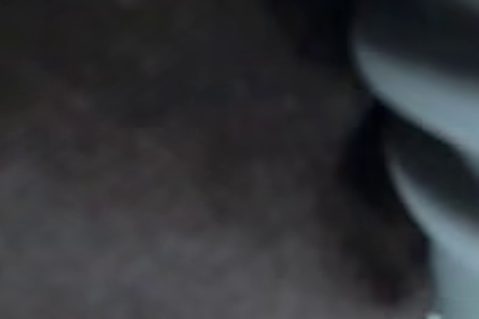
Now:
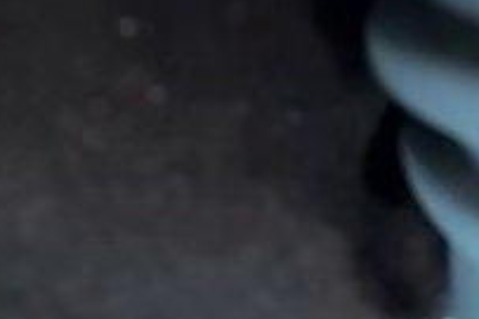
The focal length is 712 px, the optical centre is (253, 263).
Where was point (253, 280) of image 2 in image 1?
moved
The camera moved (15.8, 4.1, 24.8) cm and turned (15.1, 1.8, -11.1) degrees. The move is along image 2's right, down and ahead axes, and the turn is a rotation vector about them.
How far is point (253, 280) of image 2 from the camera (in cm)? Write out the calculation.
Match in image 1: it moved, so can't triangulate
Depth by eye: about 7.5 cm
